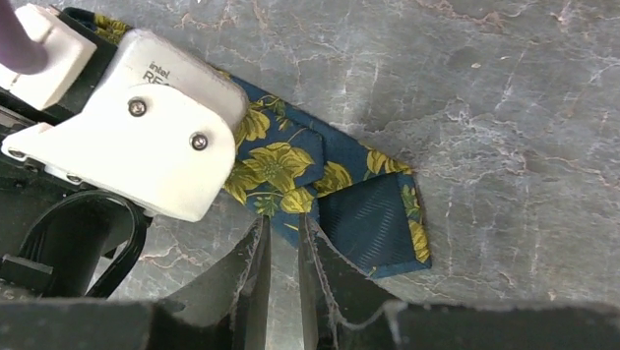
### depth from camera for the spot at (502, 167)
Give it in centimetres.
Maybe 19.9 centimetres.

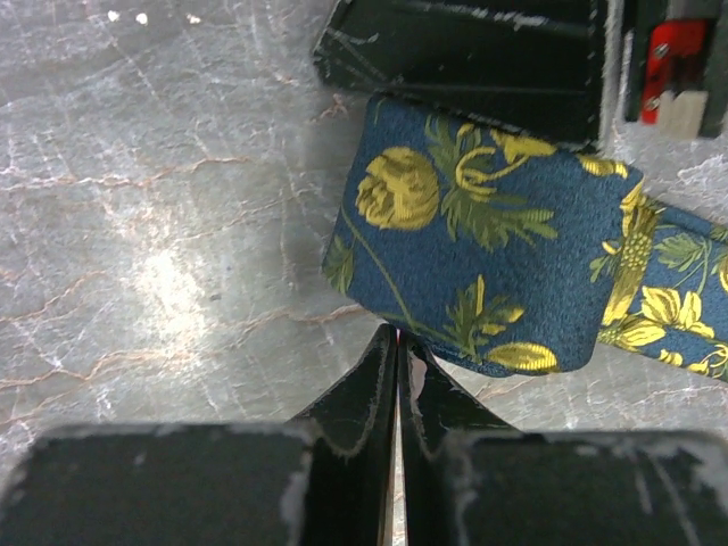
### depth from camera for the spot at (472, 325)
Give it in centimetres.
Maybe 11.2 centimetres.

